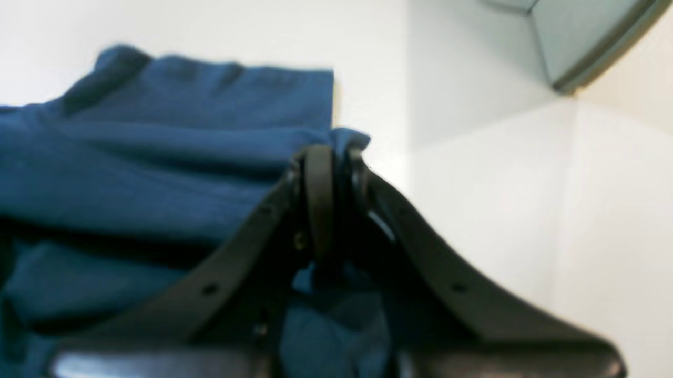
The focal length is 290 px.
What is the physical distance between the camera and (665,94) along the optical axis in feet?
0.928

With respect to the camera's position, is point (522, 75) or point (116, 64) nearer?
point (116, 64)

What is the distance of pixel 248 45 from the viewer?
8.80 inches

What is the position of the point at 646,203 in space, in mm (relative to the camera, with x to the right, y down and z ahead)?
(240, 11, 219)

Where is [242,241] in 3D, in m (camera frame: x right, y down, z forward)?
(-0.024, 0.013, 0.072)

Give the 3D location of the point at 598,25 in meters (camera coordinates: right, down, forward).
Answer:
(0.192, -0.120, 0.208)

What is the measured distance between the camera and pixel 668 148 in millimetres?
250

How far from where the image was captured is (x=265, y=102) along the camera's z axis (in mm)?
190

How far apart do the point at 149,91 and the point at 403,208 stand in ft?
0.607

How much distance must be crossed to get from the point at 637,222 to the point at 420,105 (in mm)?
183

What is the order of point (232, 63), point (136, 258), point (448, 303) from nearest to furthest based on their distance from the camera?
1. point (448, 303)
2. point (136, 258)
3. point (232, 63)

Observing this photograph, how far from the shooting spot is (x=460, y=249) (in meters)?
0.180

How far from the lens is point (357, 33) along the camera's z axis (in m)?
0.248

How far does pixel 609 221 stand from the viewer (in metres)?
0.207

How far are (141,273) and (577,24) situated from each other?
1.145ft

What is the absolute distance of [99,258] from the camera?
144 millimetres

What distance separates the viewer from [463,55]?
25.7 centimetres

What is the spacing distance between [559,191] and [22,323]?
0.323m

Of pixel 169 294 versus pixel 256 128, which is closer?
pixel 169 294

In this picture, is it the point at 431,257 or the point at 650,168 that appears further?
the point at 650,168

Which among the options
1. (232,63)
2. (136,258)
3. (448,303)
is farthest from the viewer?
(232,63)

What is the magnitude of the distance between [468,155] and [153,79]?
22.2 cm

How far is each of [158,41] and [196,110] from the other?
0.263 feet
